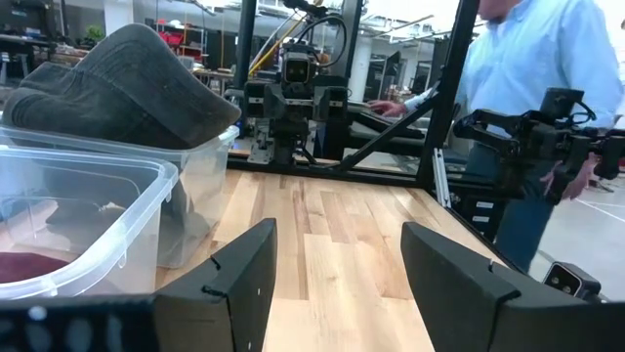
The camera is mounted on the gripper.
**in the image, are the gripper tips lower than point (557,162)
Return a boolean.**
true

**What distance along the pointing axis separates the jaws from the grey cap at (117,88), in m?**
0.219

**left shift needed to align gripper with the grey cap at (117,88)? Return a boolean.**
true

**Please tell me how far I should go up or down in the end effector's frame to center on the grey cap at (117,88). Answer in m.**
0.034 up

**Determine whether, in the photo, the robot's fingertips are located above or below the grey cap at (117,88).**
below

